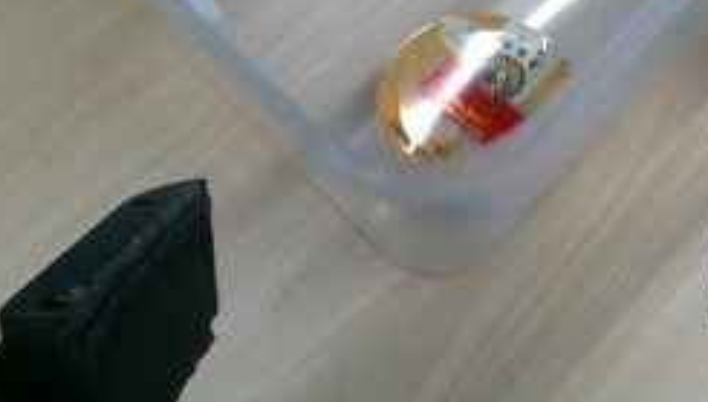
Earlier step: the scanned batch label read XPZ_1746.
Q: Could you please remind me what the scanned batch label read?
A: XPZ_1746
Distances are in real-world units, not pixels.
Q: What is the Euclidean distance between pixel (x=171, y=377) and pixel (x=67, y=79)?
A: 8.8 inches
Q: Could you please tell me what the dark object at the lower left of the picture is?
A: It appears to be a black finger of the gripper.
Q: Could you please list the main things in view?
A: Gripper finger, clear container, round shiny item, wooden surface
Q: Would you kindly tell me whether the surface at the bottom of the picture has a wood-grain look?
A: Yes, the surface has a light wood-grain look.
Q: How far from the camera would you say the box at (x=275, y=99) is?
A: 10.0 inches
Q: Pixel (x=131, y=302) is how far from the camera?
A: 3.0 inches
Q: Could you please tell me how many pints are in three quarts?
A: Six pints
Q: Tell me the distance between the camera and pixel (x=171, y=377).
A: 3.4 inches
